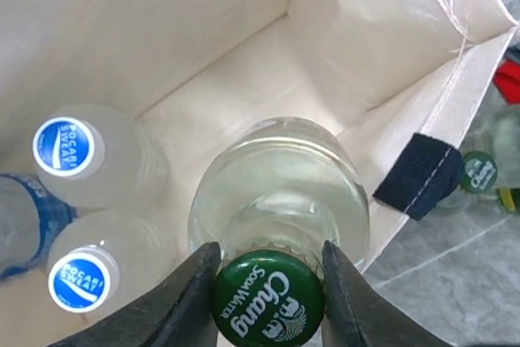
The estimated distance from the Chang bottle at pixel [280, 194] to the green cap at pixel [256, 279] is 51 mm.
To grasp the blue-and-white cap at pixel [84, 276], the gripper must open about 34 mm.
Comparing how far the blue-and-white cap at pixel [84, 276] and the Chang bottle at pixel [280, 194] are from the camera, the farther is the blue-and-white cap.
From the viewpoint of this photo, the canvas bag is 386 mm away.
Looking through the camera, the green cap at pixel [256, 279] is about 114 mm away.
